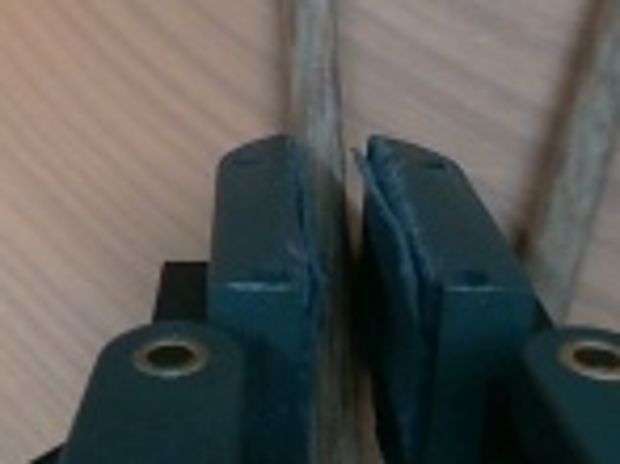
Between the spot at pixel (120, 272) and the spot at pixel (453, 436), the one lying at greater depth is the spot at pixel (120, 272).
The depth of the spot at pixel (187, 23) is 5 inches.
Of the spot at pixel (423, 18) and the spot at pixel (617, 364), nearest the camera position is the spot at pixel (617, 364).
